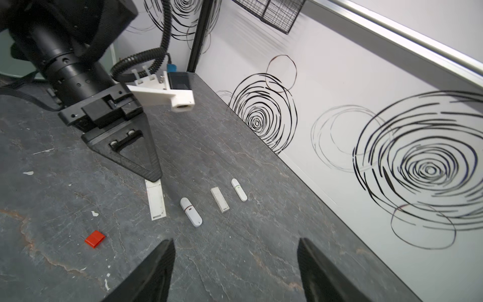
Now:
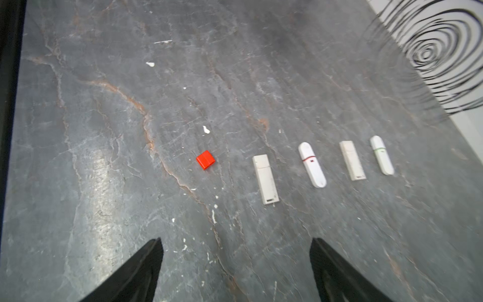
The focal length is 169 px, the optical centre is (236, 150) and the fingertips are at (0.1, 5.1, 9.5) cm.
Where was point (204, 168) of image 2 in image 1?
[94, 246]
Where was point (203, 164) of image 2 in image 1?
[92, 243]
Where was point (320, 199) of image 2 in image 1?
[200, 234]
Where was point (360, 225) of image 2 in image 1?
[231, 241]
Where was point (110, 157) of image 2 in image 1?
out of view
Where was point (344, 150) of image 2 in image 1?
[213, 194]
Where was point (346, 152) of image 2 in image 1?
[215, 195]
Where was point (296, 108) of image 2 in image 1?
[176, 175]
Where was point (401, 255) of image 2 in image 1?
[260, 250]
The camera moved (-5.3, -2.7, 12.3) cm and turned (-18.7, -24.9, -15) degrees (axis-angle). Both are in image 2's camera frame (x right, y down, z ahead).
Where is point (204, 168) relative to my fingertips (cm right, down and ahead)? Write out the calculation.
Same point in image 1: (94, 246)
Lens distortion: small, but non-square pixels can throw off triangulation
Depth by eye ≈ 19.3 cm
Right of the camera ≈ -3.7 cm
Down from the camera ≈ 1.9 cm
Offset = (right, down, depth) - fingertips = (-3.7, 1.9, 19.3) - (0.1, 5.1, 9.5) = (-3.8, -3.2, 9.8) cm
If I closed now, would that point be between the fingertips? no
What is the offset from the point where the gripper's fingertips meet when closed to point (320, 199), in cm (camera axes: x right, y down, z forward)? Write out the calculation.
Same point in image 1: (200, 234)
Lens distortion: small
With the camera's turn undone = (200, 234) rotated by (18.7, 24.9, 15) degrees = (263, 171)
Parallax in x = 263 - 320 = -57 px
Pixels from centre = 263 - 236 = 27 px
Depth = (focal length · move right - pixels from centre · move ahead) / parallax = (169 · (-5.3) - 27 · 12.3) / (-57) = (-895.7 - 332.1) / (-57) = -1227.8 / (-57) = 21.5 cm
Right of the camera ≈ 10.7 cm
Down from the camera ≈ 5.9 cm
Offset = (right, down, depth) - fingertips = (10.7, 5.9, 21.5) - (0.1, 5.1, 9.5) = (10.6, 0.8, 12.0) cm
If I closed now, would that point be between the fingertips? no
